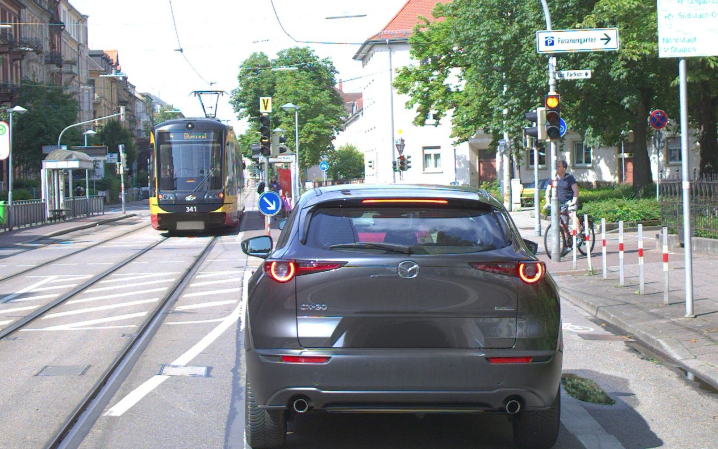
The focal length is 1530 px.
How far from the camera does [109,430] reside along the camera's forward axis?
946 cm

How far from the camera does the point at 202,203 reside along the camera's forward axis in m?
44.6

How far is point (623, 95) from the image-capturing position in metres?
51.7

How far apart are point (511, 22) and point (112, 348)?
35.5 metres

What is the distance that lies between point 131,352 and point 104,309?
469 centimetres

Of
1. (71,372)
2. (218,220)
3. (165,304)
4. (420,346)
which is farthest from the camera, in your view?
(218,220)

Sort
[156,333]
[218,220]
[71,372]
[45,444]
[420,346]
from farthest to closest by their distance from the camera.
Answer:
1. [218,220]
2. [156,333]
3. [71,372]
4. [45,444]
5. [420,346]

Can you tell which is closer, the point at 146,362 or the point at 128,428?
the point at 128,428

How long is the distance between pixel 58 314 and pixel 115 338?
3520 millimetres

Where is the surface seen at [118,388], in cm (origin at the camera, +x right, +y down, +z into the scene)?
(-177, 120, 1130)

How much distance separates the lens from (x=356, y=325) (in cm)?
814

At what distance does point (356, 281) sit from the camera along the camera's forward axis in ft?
26.5

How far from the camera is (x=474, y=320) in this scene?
813cm

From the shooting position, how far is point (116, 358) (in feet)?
43.9

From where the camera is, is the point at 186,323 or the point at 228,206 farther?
the point at 228,206

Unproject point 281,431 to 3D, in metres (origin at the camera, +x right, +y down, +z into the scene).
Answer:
(-0.43, 1.14, 8.49)

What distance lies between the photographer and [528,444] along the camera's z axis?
851cm

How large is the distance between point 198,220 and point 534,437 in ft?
117

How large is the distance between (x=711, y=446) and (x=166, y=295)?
41.0 feet

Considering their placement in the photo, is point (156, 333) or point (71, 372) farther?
point (156, 333)

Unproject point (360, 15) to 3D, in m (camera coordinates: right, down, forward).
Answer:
(0.06, -8.47, 62.44)

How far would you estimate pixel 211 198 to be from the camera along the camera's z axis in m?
44.2

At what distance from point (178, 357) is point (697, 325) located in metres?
5.56
